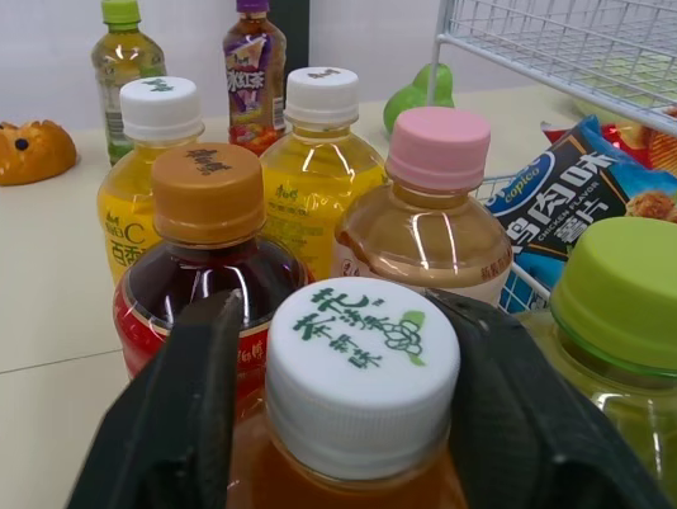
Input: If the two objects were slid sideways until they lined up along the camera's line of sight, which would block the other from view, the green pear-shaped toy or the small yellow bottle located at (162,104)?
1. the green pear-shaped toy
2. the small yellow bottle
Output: 2
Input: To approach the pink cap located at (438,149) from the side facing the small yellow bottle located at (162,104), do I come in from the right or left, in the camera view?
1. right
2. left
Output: 2
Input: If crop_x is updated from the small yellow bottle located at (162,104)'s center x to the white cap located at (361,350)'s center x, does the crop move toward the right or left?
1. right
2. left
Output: 1
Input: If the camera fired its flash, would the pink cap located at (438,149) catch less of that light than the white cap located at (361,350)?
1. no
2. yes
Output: 2
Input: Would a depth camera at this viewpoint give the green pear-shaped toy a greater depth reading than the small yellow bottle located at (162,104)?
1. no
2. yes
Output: 2
